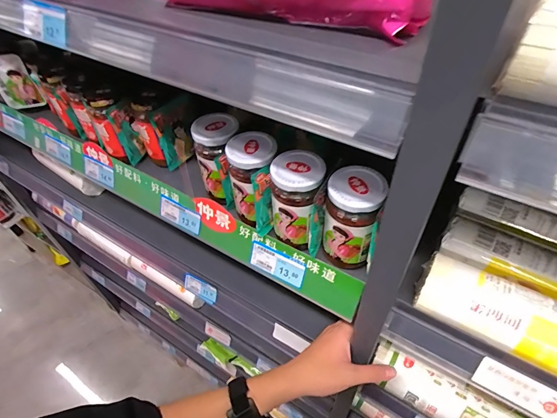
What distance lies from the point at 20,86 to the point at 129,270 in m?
0.535

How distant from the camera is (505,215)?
1.273ft

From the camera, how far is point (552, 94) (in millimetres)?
178

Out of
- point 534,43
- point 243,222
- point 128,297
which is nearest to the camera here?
point 534,43

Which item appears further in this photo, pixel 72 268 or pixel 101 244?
pixel 72 268

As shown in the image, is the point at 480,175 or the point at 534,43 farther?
the point at 480,175

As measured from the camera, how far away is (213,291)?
0.688m

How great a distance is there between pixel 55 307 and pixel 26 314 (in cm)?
14.7

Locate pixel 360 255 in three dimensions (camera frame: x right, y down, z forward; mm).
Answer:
(92, 52, 390)

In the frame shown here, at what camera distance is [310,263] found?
0.419 meters

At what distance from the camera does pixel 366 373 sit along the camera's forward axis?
0.440m

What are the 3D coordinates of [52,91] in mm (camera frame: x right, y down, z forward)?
(-343, -179, 532)

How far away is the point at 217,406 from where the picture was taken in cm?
43.1

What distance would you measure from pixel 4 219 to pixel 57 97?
0.881m

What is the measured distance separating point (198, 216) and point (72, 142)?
27.0cm

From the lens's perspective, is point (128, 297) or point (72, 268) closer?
point (128, 297)

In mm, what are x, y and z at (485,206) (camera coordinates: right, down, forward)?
(238, -3, 400)

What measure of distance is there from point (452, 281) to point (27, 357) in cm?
203.2

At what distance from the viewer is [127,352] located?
1656 mm

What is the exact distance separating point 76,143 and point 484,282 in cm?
60.3

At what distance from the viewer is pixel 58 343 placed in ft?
5.640

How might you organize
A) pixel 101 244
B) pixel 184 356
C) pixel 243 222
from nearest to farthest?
pixel 243 222 → pixel 101 244 → pixel 184 356

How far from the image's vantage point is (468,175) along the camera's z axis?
21.5 centimetres
